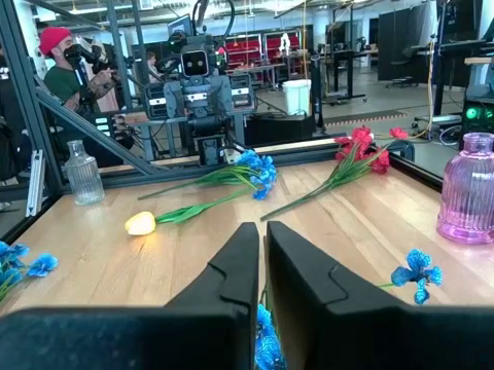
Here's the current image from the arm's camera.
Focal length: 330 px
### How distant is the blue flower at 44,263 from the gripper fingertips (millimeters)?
444 millimeters

